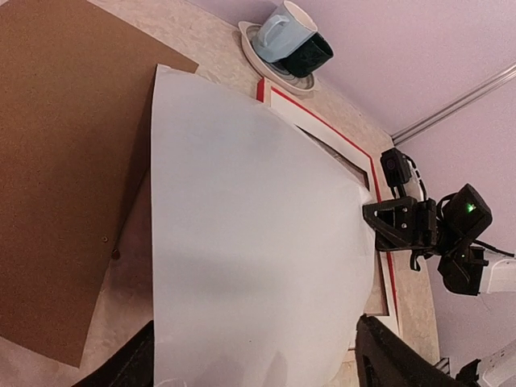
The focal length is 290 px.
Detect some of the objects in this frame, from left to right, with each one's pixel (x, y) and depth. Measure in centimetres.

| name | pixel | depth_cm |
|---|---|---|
| brown cardboard box | [76, 79] | 25.4 |
| white plate | [287, 81] | 52.8 |
| light blue mug | [289, 27] | 42.5 |
| black mug | [315, 52] | 49.4 |

